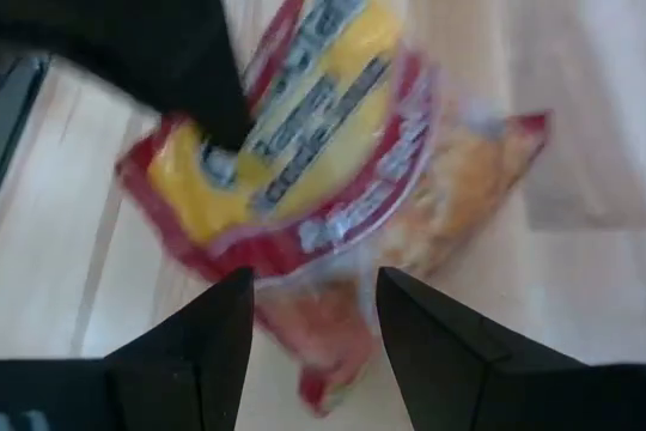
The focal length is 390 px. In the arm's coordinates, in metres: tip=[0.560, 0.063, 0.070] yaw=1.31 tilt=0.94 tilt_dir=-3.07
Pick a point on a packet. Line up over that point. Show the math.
Packet: at (376, 167)
Where the gripper would land: (318, 283)
Error right in the picture ≈ 0.021 m
Error up in the picture ≈ 0.028 m
Picture right, in the arm's axes = (cos(yaw), sin(yaw)) = (cos(1.31), sin(1.31)) = (0.258, 0.966)
Picture up, in the arm's axes = (-sin(yaw), cos(yaw)) = (-0.966, 0.258)
Move = error right × picture right + error up × picture up = 0.021 × (0.258, 0.966) + 0.028 × (-0.966, 0.258) = (-0.022, 0.028) m
Goal = tip + move = (0.560, 0.063) + (-0.022, 0.028) = (0.538, 0.091) m
Length of the move = √((-0.022)² + 0.028²) = 0.036 m
Lined up before moving (within 0.02 m)? 0.036 ≥ 0.02, so no
